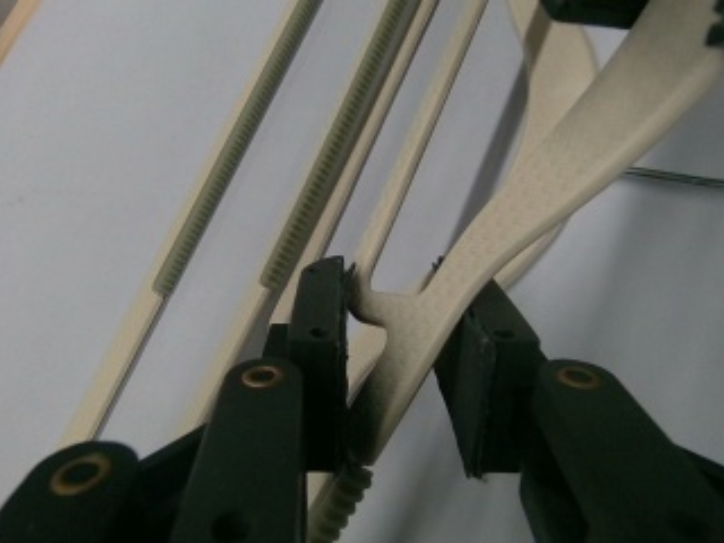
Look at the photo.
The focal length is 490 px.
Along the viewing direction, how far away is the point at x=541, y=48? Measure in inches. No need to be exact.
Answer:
6
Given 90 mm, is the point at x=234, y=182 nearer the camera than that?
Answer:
No.
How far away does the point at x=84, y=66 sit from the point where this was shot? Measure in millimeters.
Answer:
247
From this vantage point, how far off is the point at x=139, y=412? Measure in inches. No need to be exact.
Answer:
6
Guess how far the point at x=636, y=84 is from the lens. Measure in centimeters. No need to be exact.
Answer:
7
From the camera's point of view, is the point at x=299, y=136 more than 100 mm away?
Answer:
Yes.
